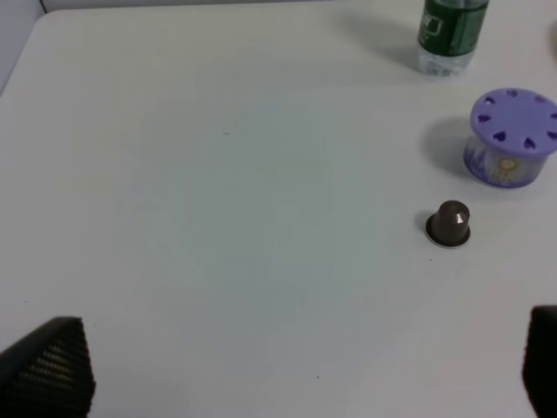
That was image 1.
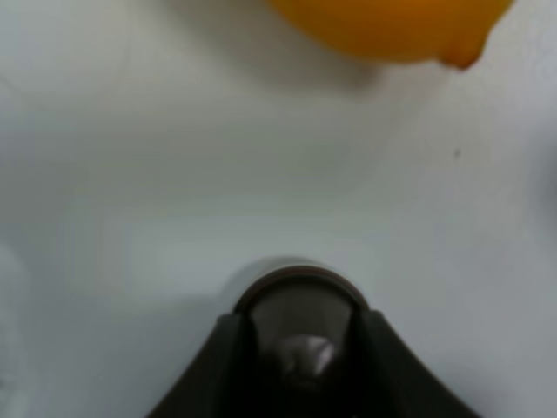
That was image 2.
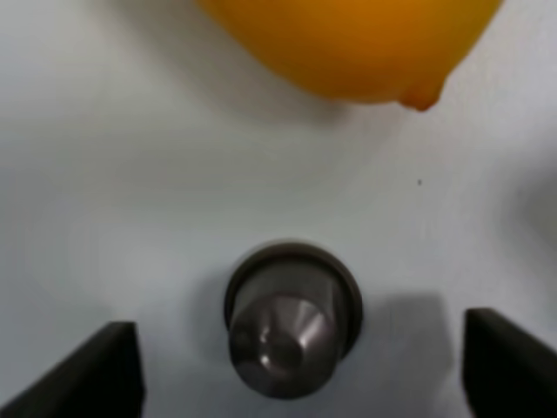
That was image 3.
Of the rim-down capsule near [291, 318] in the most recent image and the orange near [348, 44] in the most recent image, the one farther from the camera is the rim-down capsule.
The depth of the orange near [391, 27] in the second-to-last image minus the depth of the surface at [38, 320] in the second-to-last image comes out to -6 centimetres.
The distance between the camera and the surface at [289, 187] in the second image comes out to 12 centimetres.
